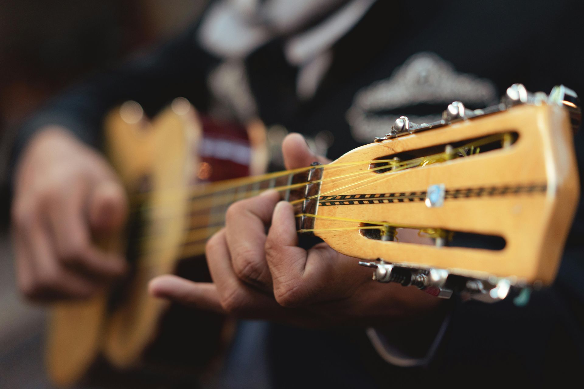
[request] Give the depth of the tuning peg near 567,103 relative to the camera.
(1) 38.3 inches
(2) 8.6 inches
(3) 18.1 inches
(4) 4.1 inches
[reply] (2)
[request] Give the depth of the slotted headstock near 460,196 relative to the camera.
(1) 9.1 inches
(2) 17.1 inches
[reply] (1)
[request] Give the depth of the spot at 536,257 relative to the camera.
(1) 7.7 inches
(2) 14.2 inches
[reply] (1)
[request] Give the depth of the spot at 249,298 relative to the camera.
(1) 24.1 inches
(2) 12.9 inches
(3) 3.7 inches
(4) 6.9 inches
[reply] (2)
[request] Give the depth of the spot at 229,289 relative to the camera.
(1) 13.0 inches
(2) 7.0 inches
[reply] (1)
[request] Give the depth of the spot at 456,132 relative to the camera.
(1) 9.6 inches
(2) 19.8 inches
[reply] (1)
